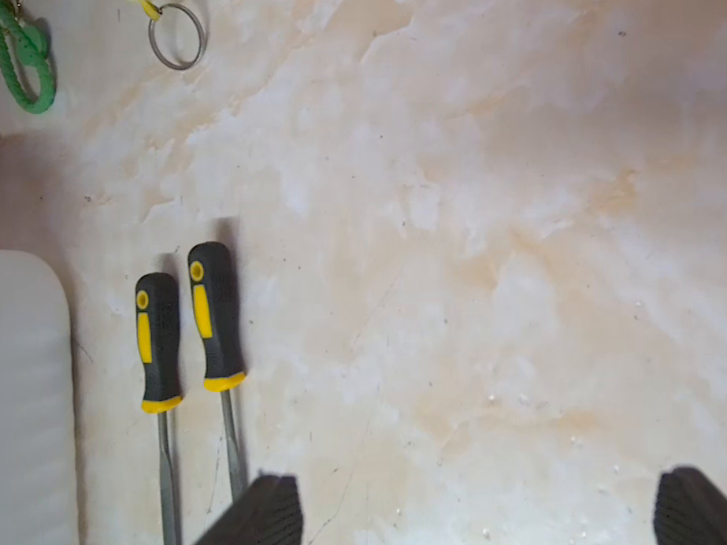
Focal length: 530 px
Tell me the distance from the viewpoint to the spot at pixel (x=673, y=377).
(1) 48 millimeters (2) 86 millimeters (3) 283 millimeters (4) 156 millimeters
(4) 156 millimeters
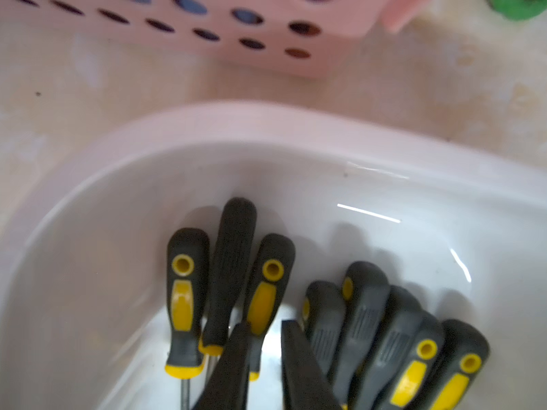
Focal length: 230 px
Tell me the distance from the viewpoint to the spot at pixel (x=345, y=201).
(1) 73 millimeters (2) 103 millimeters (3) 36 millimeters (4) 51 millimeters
(2) 103 millimeters
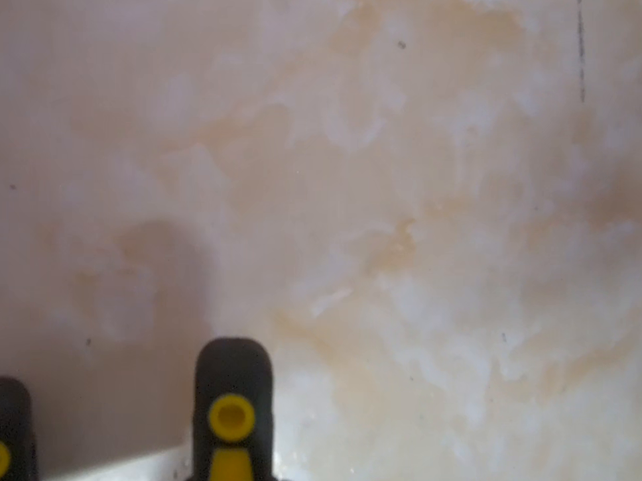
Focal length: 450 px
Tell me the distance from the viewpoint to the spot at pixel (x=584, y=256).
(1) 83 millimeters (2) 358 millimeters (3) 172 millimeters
(3) 172 millimeters
